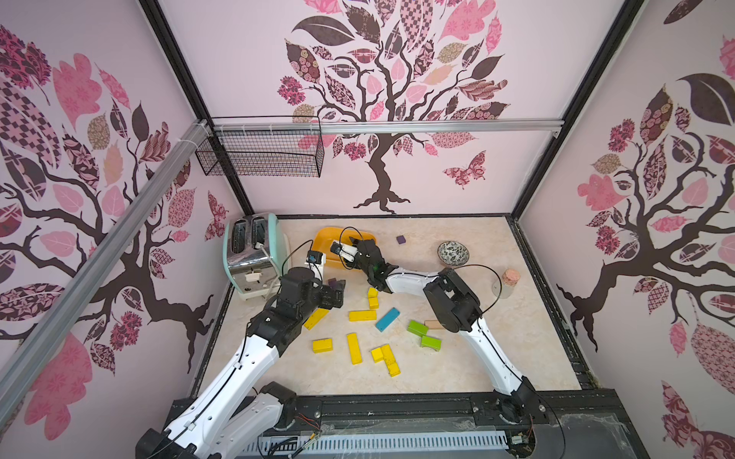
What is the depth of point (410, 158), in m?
1.074
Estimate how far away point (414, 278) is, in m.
0.717
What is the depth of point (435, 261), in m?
1.078
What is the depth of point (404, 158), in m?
1.072
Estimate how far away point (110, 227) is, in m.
0.595
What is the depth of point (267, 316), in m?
0.547
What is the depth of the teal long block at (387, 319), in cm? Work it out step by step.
Edges: (377, 329), (397, 309)
True size: about 9.3 cm
Apparent size = sqrt((397 - 377)^2 + (329 - 309)^2) = 28 px
Focal length: about 280 px
Depth = focal length * true size / apparent size = 280 * 9.3 / 28 = 93.0 cm
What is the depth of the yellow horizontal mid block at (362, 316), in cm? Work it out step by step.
Edges: (348, 316), (377, 316)
True size: about 9.6 cm
Apparent size = 377 - 348 = 29 px
Depth = focal length * true size / apparent size = 280 * 9.6 / 29 = 92.7 cm
